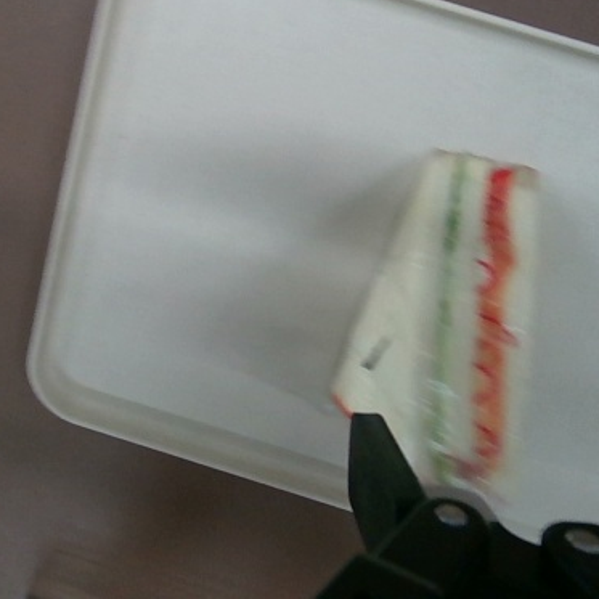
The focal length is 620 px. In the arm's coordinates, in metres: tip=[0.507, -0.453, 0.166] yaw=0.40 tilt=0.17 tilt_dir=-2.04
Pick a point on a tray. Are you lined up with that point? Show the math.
Tray: at (228, 182)
Spot straight below the gripper: (232, 238)
Offset right in the picture ≈ -0.002 m
Offset up in the picture ≈ 0.029 m
Picture right, in the arm's axes = (cos(yaw), sin(yaw)) = (cos(0.40), sin(0.40)) = (0.921, 0.389)
Picture up, in the arm's axes = (-sin(yaw), cos(yaw)) = (-0.389, 0.921)
Move = offset right × picture right + offset up × picture up = -0.002 × (0.921, 0.389) + 0.029 × (-0.389, 0.921) = (-0.013, 0.026) m
New position = tip + move = (0.507, -0.453) + (-0.013, 0.026) = (0.494, -0.427) m
Length of the move = √((-0.013)² + 0.026²) = 0.029 m
Lined up (within 0.02 m)? 0.029 ≥ 0.02, so no
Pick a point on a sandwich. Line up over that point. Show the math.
Sandwich: at (461, 312)
Spot straight below the gripper: (232, 238)
Offset right in the picture ≈ 0.098 m
Offset up in the picture ≈ -0.008 m
Picture right, in the arm's axes = (cos(yaw), sin(yaw)) = (cos(0.40), sin(0.40)) = (0.921, 0.389)
Picture up, in the arm's axes = (-sin(yaw), cos(yaw)) = (-0.389, 0.921)
Move = offset right × picture right + offset up × picture up = 0.098 × (0.921, 0.389) + (-0.008) × (-0.389, 0.921) = (0.093, 0.031) m
New position = tip + move = (0.507, -0.453) + (0.093, 0.031) = (0.600, -0.422) m
Length of the move = √(0.093² + 0.031²) = 0.098 m
Lined up before the move (within 0.02 m)? 0.098 ≥ 0.02, so no
